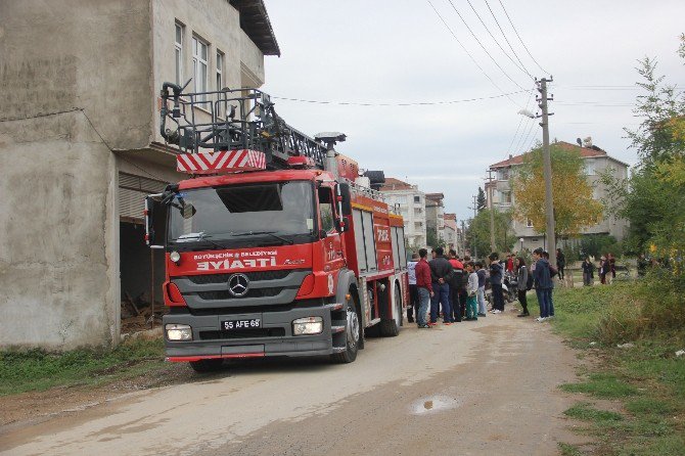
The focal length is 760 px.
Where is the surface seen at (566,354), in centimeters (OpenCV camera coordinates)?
(370, 208, 1248)

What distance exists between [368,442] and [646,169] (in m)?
9.42

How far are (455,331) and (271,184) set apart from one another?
762 cm

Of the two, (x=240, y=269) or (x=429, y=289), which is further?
(x=429, y=289)

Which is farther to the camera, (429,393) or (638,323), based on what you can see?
(638,323)

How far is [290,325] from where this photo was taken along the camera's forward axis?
34.6 ft

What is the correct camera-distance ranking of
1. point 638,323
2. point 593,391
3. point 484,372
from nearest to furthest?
point 593,391, point 484,372, point 638,323

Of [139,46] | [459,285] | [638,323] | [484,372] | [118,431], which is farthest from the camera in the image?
[459,285]

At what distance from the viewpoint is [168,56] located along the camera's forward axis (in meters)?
16.3

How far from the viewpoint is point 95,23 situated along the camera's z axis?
621 inches

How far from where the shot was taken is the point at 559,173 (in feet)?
180

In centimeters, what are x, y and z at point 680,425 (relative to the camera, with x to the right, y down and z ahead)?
(307, 180, 688)

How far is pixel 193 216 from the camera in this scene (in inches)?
433

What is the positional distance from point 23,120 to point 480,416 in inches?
483

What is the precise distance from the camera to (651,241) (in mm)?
12359

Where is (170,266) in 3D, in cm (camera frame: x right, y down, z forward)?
(-248, 55, 1088)

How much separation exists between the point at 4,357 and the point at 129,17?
7.34m

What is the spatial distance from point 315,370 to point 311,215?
231 cm

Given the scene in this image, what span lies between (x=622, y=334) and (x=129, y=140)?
10.2 meters

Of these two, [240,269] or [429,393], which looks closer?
[429,393]

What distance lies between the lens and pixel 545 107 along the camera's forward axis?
1267 inches

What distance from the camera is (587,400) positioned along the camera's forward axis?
8344 millimetres

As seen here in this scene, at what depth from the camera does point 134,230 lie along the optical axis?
20.0m
